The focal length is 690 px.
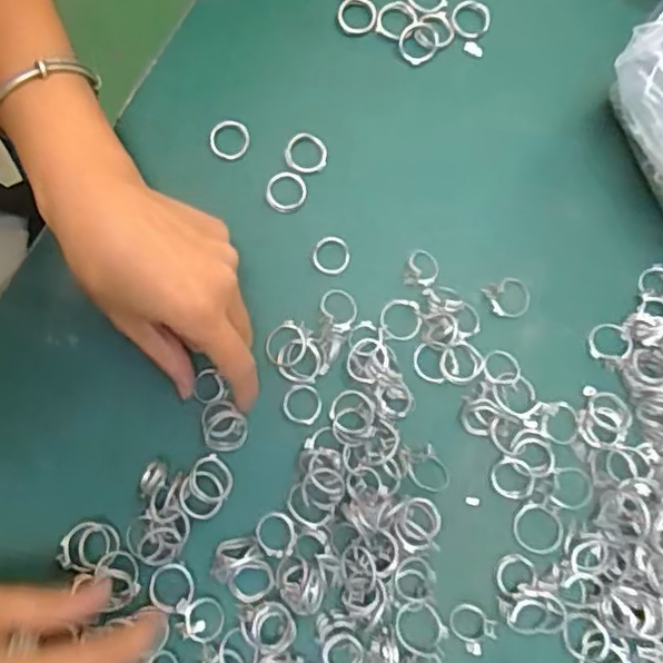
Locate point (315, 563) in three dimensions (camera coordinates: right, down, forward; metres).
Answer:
(-0.012, 0.109, 0.354)

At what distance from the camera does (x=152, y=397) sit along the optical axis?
0.357 metres

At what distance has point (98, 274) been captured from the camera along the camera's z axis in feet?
0.984

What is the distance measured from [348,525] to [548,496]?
0.100 m

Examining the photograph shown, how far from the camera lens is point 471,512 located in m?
0.379

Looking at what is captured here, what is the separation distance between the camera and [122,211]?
300 mm

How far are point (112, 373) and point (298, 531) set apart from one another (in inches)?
4.79

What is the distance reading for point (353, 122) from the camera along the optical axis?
0.385 m

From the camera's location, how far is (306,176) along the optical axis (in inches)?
14.89

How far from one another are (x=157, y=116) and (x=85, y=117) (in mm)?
67

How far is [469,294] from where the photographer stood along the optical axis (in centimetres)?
38.9

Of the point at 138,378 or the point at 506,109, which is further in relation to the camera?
the point at 506,109

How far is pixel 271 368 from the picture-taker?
1.197 ft

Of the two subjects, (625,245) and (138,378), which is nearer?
(138,378)

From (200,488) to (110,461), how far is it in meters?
0.049

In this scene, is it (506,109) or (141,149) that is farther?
(506,109)

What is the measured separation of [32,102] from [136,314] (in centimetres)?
11.1

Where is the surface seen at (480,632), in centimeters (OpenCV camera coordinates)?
(6.5, 13.9, 37.0)

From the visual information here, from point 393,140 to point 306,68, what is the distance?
0.212ft

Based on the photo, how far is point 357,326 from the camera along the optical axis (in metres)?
0.374

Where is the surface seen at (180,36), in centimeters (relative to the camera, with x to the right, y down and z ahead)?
(-8.8, -17.3, 37.6)
